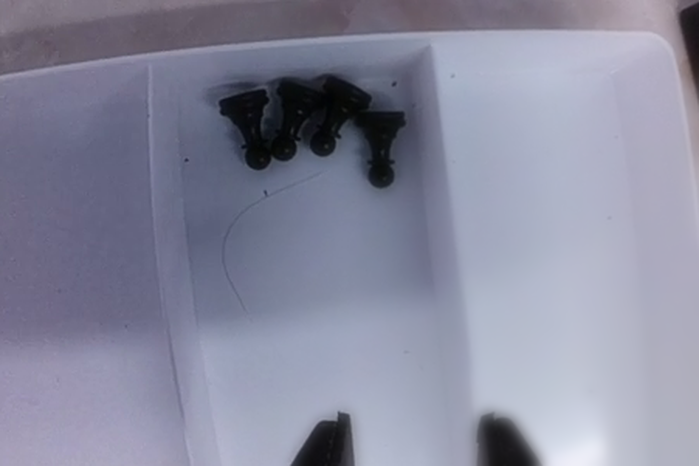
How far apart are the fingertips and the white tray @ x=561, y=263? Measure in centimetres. About 11 cm.
